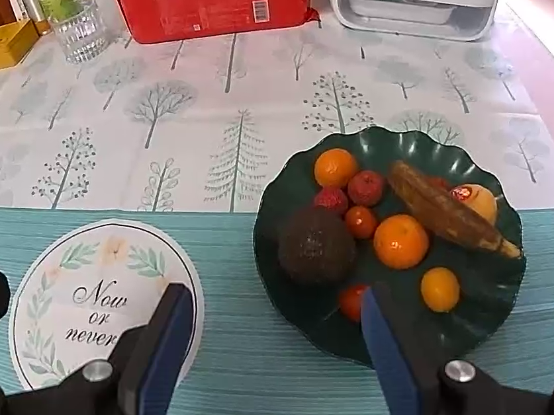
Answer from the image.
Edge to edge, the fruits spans 0.046 m.
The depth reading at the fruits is 0.309 m.
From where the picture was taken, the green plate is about 0.275 m away.
